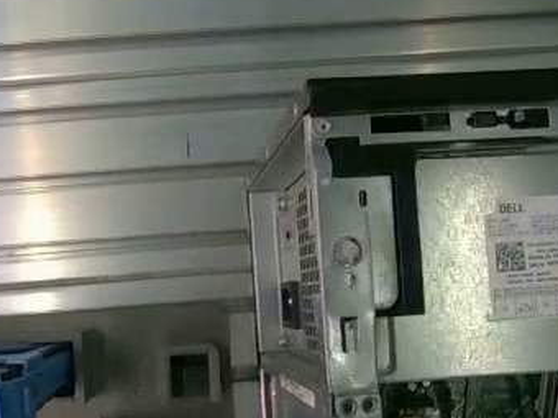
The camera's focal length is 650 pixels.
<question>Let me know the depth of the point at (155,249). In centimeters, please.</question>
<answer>Approximately 37.4 centimeters.</answer>
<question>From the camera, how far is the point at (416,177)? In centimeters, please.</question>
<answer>Approximately 23.3 centimeters.</answer>
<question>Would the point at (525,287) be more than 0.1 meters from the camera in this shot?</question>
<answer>Yes.</answer>
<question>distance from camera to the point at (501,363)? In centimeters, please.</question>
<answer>Approximately 23.1 centimeters.</answer>
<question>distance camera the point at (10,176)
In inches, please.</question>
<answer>Approximately 14.4 inches.</answer>
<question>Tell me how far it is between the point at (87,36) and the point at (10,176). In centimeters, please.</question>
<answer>Approximately 9.5 centimeters.</answer>
